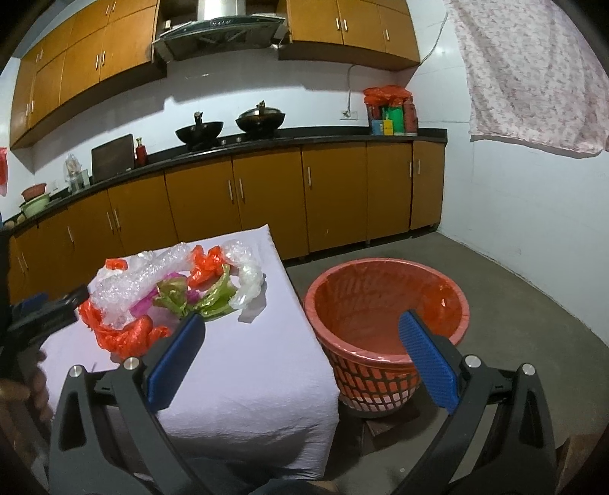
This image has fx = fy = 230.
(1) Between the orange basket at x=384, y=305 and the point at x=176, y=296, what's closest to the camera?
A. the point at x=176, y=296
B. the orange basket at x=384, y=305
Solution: A
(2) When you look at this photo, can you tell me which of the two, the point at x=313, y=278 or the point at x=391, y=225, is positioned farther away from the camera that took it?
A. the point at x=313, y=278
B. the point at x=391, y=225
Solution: B
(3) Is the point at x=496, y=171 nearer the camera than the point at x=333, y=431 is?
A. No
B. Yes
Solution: A
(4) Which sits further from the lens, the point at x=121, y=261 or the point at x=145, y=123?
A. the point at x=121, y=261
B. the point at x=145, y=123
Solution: B
